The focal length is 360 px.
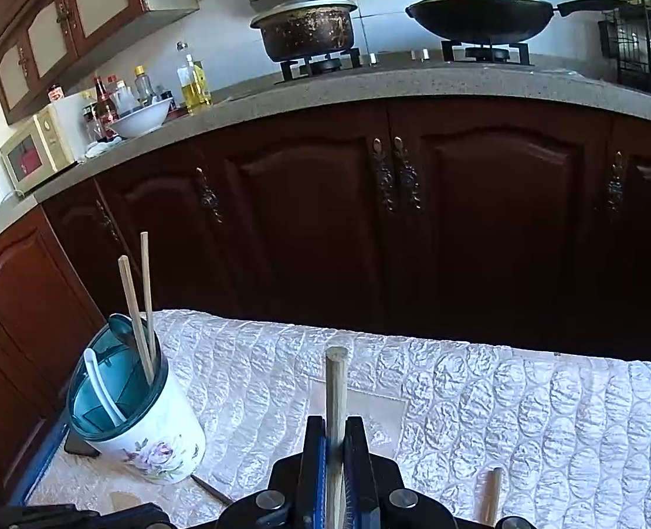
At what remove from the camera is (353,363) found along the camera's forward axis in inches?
13.35

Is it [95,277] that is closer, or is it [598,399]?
[598,399]

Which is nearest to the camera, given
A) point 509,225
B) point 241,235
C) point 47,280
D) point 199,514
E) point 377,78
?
point 199,514

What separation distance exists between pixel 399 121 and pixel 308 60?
1.193 ft

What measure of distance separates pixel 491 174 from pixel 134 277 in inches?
40.54

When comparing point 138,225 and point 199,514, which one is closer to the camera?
point 199,514

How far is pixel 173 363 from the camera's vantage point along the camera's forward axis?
1.345 feet

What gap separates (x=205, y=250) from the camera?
0.90m

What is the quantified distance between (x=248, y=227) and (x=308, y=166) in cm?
21.8

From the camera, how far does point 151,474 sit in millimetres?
280

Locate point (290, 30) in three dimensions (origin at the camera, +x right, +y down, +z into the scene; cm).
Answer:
(-7.5, -53.4, 68.9)

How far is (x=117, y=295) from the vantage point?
3.770ft

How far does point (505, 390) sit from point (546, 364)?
1.90 inches

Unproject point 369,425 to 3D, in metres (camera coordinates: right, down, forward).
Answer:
(0.041, 0.148, 0.310)

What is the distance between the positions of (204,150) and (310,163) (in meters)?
0.24

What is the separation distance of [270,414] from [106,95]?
128.0 centimetres

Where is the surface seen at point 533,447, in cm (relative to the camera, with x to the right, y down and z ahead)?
(18.1, 14.7, 24.4)

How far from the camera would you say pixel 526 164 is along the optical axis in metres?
0.55

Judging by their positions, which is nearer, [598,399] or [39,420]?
[598,399]

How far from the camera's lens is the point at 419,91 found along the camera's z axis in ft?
1.77

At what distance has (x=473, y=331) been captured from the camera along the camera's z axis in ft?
2.56

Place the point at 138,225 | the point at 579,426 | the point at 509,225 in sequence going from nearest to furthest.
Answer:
the point at 579,426
the point at 509,225
the point at 138,225

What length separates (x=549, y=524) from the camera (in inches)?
7.58
